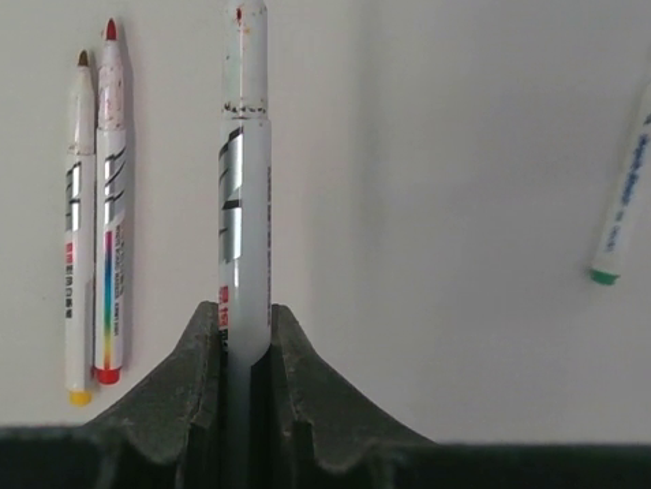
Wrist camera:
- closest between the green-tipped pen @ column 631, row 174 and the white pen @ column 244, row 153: the white pen
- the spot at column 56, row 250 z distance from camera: 0.21 m
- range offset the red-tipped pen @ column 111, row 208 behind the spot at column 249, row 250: 0.10 m
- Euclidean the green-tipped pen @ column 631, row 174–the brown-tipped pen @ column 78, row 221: 0.25 m
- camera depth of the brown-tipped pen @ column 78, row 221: 0.20 m
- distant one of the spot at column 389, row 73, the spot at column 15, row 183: the spot at column 389, row 73
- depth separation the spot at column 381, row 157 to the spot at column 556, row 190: 0.04 m
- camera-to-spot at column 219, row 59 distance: 0.21 m
